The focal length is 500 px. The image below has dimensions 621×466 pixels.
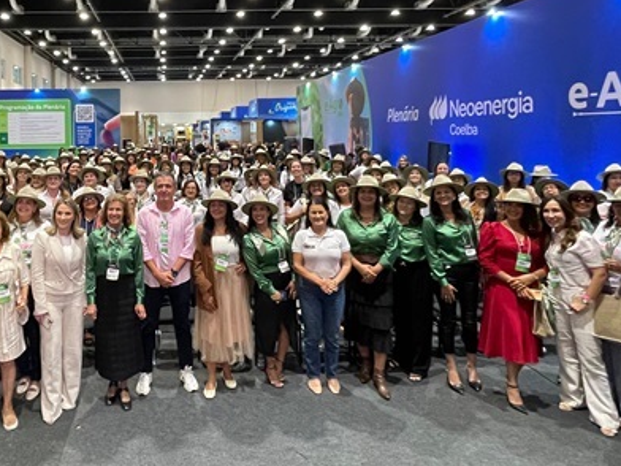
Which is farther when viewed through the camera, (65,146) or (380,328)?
(65,146)

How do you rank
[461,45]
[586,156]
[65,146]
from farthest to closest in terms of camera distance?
[65,146]
[461,45]
[586,156]

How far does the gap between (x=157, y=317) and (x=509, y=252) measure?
2.74 meters

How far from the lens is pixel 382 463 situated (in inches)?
138

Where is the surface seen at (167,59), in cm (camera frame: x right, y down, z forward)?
(-807, -976, 2600)

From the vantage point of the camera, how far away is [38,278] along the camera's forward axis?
3.30 metres

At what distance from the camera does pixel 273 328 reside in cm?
431

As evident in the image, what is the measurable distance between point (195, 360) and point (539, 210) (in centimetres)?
313

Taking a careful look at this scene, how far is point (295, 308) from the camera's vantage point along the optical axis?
178 inches

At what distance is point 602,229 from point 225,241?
2870 millimetres

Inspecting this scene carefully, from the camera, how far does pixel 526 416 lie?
4.34 metres

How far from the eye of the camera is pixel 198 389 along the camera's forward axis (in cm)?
417

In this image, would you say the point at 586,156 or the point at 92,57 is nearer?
the point at 586,156

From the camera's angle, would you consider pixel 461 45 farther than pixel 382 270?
Yes

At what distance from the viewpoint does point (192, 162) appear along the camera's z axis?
967 centimetres

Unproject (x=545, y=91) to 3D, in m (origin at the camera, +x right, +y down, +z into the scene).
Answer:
(2.95, -1.94, 7.38)

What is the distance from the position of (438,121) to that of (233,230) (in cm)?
687

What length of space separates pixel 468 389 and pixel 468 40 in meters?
6.49

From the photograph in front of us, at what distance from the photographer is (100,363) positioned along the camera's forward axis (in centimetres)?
370

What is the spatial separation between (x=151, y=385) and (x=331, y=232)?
1.96 metres

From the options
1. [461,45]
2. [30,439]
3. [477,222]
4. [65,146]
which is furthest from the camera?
[65,146]

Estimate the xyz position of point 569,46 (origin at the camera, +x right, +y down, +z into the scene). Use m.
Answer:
(3.07, -2.38, 6.95)

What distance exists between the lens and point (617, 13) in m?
6.34
